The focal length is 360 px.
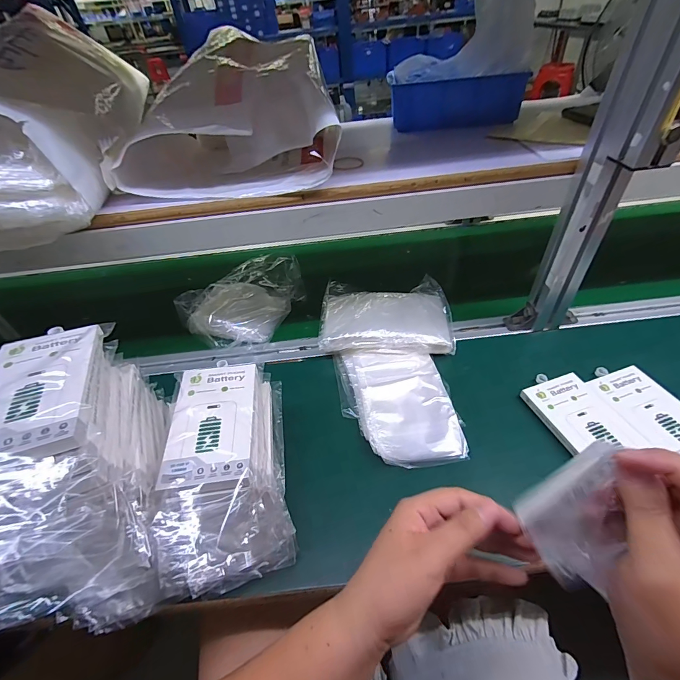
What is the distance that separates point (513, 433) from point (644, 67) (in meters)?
0.385

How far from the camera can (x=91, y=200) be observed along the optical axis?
0.384 m

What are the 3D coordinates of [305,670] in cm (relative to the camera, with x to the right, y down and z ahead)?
(-2.1, 20.3, 22.1)

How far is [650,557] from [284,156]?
0.551m

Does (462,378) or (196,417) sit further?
(462,378)

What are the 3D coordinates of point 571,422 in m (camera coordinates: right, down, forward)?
(0.268, 0.096, 0.415)

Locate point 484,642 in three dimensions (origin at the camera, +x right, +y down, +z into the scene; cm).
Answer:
(16.0, 33.4, 39.6)

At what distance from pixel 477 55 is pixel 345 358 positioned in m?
0.453

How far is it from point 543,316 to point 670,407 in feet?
0.589

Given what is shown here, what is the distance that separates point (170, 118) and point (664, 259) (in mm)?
998

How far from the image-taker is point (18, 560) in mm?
233

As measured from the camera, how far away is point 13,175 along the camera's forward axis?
13.71 inches

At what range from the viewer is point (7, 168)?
1.131 feet

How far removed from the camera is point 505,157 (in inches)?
18.04

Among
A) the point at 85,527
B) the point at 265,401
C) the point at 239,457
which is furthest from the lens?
the point at 265,401

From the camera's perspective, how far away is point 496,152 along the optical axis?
47.4cm

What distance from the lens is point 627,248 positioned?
0.826 metres

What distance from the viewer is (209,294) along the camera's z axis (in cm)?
60.1

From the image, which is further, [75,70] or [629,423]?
[75,70]

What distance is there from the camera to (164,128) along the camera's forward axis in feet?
1.263

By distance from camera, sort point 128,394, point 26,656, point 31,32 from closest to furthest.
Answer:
point 128,394
point 31,32
point 26,656

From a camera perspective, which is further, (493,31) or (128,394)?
(493,31)
